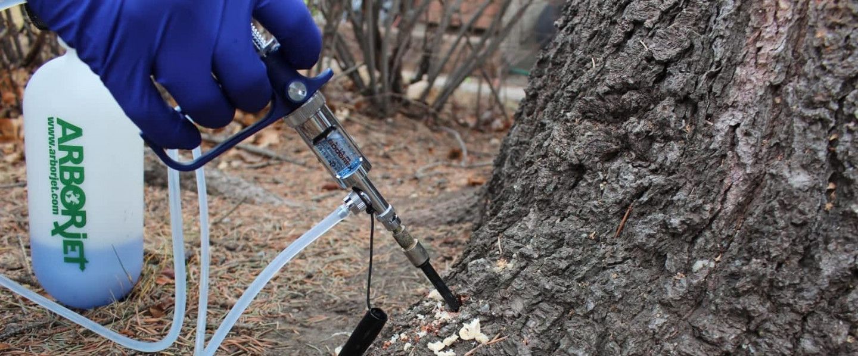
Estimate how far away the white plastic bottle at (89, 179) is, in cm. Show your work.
Opposite edges: (72, 49), (87, 308)
True size ≈ 20.6 cm
Apparent size = sqrt((87 - 72)^2 + (308 - 49)^2) = 259 px
Focal length ≈ 1440 px
Distance from the camera = focal length * true size / apparent size = 1440 * 20.6 / 259 = 114.5 cm
